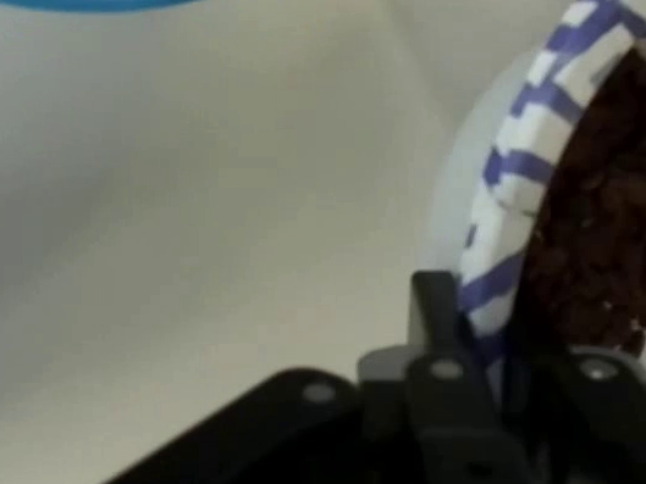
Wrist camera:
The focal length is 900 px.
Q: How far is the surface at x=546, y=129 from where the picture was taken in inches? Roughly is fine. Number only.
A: 6
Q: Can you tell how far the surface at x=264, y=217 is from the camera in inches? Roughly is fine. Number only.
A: 10
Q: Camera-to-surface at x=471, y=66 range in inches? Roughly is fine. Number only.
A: 12
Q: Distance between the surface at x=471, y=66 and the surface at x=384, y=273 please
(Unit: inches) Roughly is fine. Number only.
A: 3
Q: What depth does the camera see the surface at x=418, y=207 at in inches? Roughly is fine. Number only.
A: 12
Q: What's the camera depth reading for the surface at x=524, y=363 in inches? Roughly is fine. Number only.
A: 6
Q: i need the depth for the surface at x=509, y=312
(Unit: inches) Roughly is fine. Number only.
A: 6
